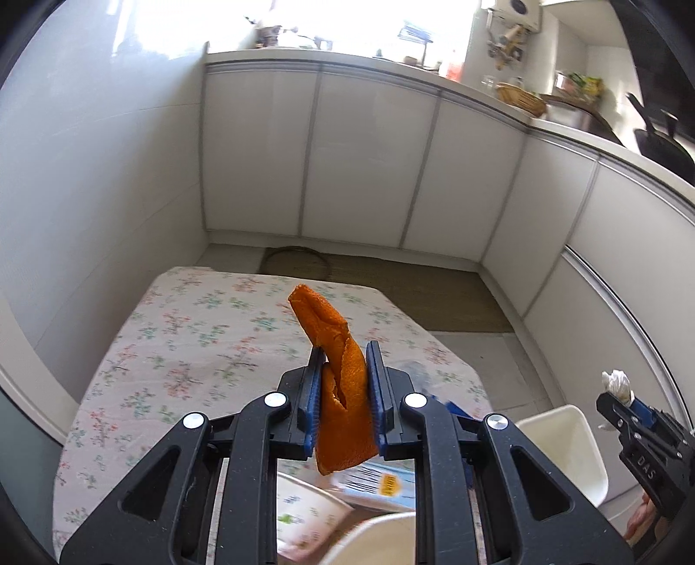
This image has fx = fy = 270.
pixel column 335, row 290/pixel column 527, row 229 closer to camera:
Pixel column 335, row 290
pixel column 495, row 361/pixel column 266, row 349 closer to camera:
Pixel column 266, row 349
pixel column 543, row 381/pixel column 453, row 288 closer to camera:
Pixel column 543, row 381
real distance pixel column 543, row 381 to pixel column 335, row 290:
774 millimetres
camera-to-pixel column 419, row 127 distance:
763 millimetres
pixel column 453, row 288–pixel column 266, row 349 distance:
882 millimetres
